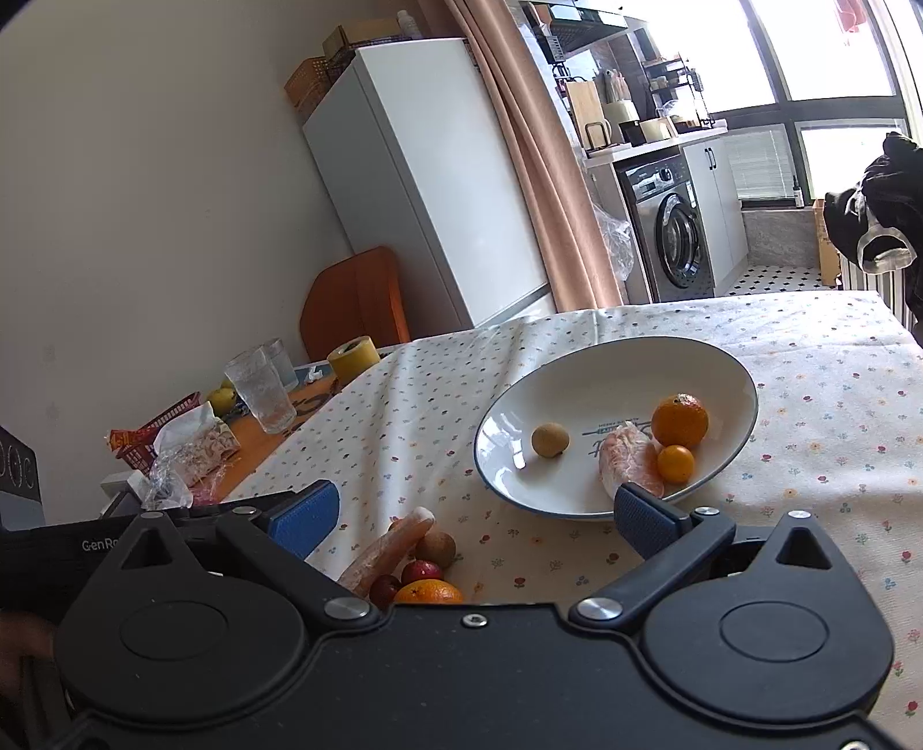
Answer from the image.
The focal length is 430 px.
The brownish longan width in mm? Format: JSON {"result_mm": 28}
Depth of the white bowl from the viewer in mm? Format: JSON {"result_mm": 370}
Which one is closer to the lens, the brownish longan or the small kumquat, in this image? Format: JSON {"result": "small kumquat"}
